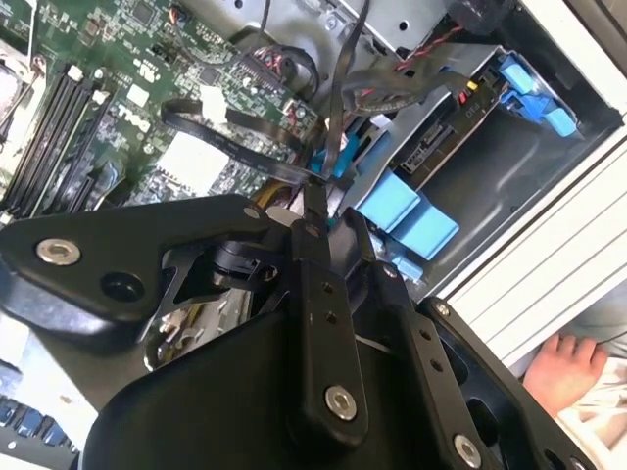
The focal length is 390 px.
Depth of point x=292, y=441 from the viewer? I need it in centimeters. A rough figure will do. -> 6
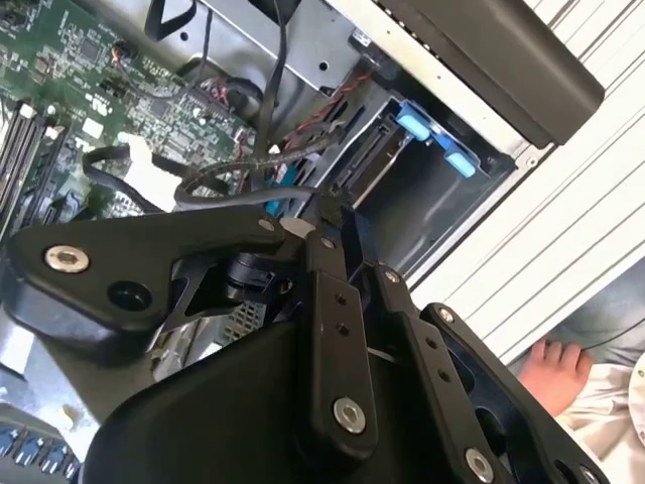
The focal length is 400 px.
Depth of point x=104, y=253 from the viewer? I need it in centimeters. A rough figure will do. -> 7
